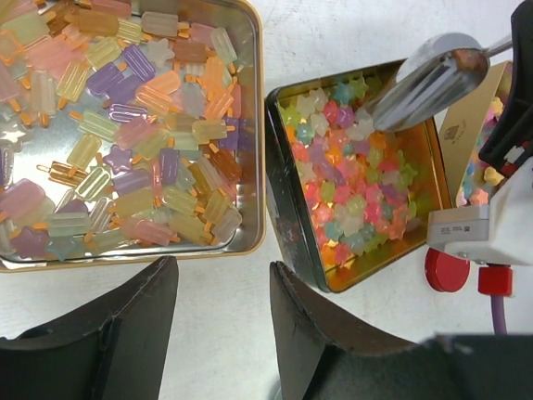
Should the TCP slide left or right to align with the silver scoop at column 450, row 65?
Right.
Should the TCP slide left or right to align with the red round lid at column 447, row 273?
Right.
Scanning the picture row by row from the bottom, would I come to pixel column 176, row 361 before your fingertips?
Yes.
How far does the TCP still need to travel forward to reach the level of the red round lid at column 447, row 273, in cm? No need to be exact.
Roughly 15 centimeters.
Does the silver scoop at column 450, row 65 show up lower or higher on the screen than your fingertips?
Higher.
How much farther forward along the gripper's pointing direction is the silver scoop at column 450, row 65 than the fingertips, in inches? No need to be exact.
Roughly 8 inches.
